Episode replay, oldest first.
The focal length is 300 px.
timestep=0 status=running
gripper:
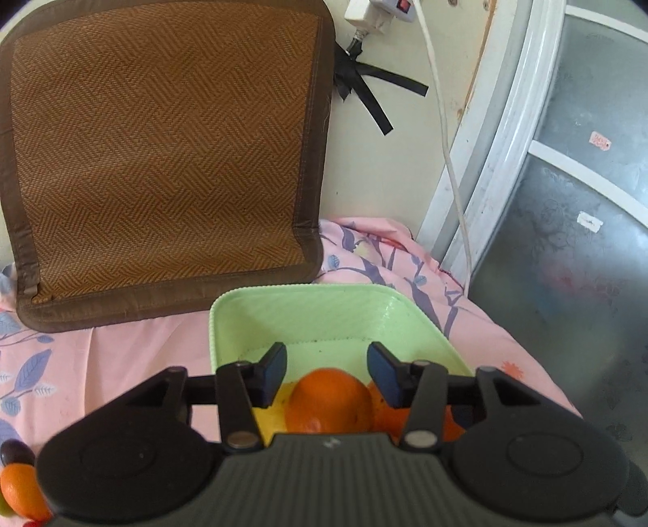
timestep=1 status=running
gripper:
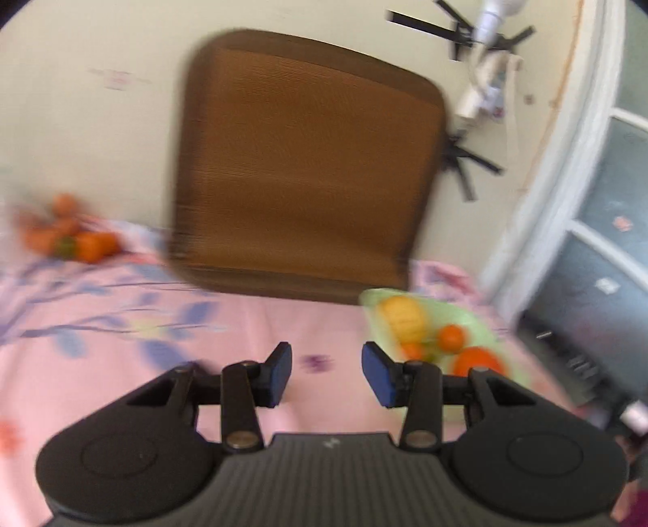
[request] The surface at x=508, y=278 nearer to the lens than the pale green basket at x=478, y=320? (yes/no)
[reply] No
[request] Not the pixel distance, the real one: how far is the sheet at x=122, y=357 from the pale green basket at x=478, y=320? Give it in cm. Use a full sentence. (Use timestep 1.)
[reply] The segment joining the sheet at x=122, y=357 and the pale green basket at x=478, y=320 has a length of 39.7 cm.
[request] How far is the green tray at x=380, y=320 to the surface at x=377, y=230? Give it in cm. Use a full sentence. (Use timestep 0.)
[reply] The estimated distance from the surface at x=377, y=230 to the green tray at x=380, y=320 is 19.2 cm.
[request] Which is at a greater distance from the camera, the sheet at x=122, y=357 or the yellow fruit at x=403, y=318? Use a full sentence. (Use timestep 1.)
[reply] Between the sheet at x=122, y=357 and the yellow fruit at x=403, y=318, the object deeper in the scene is the yellow fruit.
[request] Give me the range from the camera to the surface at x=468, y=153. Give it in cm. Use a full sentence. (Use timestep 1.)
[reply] The distance between the camera and the surface at x=468, y=153 comes out to 44.7 cm.
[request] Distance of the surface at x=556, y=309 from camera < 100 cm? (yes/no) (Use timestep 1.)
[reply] Yes
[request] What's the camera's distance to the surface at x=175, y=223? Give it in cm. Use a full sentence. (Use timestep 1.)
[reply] The z-distance from the camera to the surface at x=175, y=223 is 36.3 cm.
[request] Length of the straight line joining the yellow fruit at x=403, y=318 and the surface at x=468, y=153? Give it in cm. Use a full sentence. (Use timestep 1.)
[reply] As the crow flies, the yellow fruit at x=403, y=318 to the surface at x=468, y=153 is 33.4 cm.
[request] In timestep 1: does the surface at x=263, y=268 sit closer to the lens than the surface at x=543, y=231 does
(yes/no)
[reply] Yes
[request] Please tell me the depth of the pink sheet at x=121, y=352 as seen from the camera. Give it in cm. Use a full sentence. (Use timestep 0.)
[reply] From where the picture was taken, the pink sheet at x=121, y=352 is about 19.6 cm away.
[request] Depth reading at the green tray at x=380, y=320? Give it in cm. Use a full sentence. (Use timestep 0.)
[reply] The camera is separated from the green tray at x=380, y=320 by 27.0 cm.
